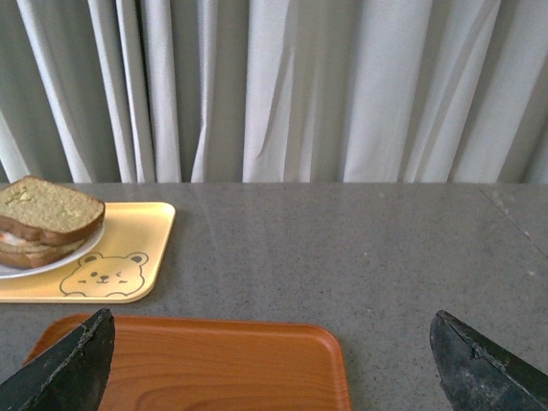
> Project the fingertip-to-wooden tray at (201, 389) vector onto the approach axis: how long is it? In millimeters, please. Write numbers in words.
one hundred fifty-six millimetres
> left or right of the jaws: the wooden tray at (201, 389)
left
